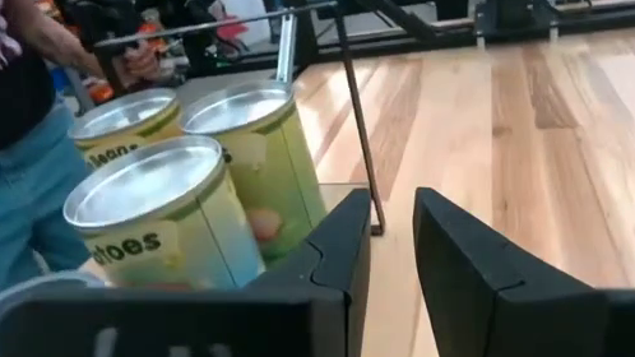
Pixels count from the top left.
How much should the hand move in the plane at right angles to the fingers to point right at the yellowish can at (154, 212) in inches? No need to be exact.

Left: 4 inches, down: 1 inch

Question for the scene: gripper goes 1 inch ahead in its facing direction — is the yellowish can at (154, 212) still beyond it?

Yes

